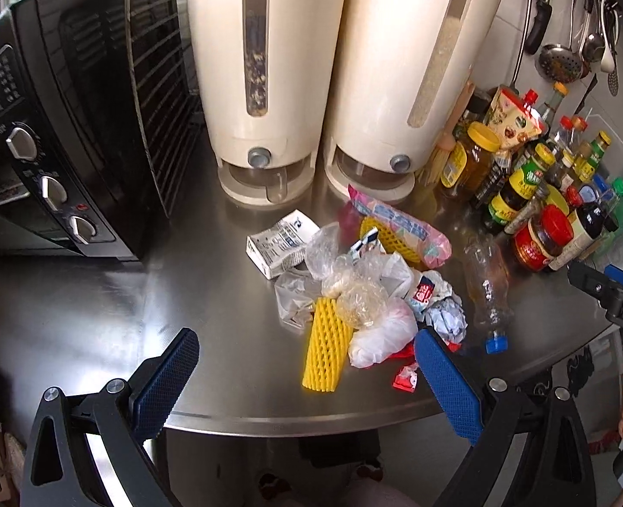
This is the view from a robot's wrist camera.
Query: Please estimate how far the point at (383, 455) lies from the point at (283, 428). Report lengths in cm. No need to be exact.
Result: 93 centimetres
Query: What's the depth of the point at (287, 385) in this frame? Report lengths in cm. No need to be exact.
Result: 25 centimetres
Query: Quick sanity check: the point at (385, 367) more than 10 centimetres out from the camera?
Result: yes
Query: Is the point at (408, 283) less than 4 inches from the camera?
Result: no
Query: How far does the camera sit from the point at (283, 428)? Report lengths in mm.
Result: 230 millimetres
